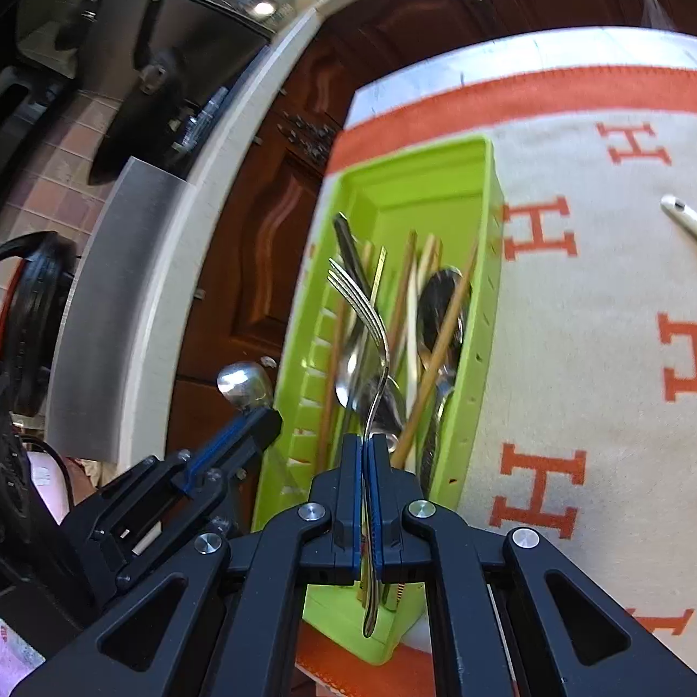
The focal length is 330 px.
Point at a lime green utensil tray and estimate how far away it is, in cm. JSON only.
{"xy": [477, 154], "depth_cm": 16.4}
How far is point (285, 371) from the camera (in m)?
0.21
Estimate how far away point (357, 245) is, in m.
0.24
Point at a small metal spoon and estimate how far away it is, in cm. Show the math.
Location: (243, 383)
Opposite edges: (240, 362), (248, 410)
Size in the image = sqrt((248 - 240)**2 + (410 - 362)**2) = 49 px
Actual size ~ 2.5 cm
Depth = focal length * actual size / size in the image = 330 * 2.5 / 49 = 16.8 cm
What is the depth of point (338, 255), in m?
0.23
